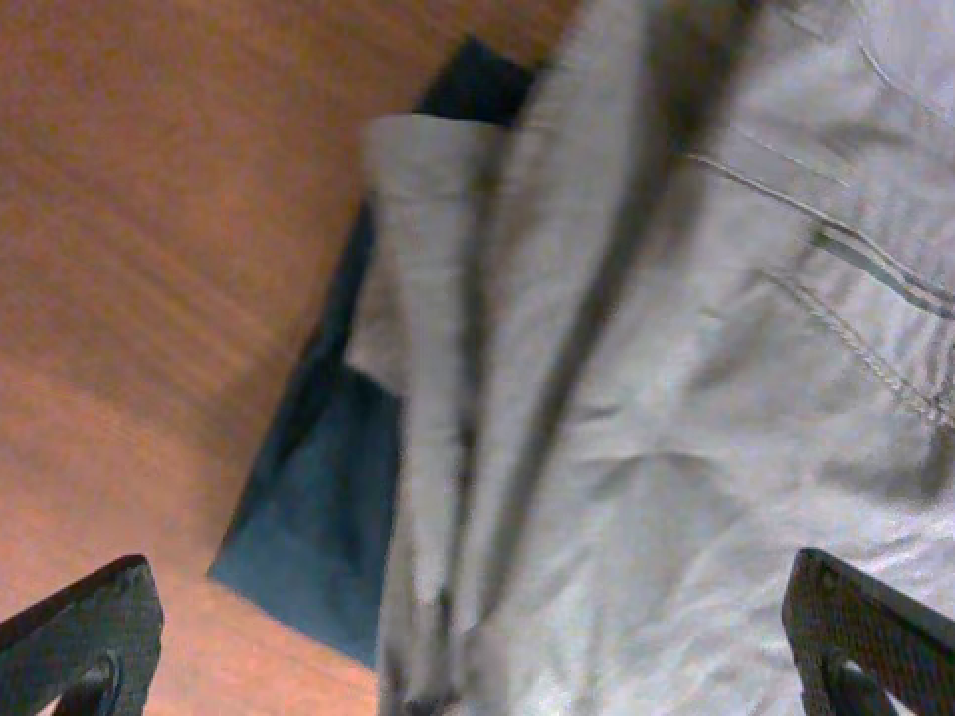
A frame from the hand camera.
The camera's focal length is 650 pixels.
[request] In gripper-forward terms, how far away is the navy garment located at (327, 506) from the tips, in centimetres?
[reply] Approximately 11.8 centimetres.
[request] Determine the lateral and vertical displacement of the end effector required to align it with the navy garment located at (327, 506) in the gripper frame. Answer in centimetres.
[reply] Move 5.5 centimetres to the left and 8.0 centimetres down.
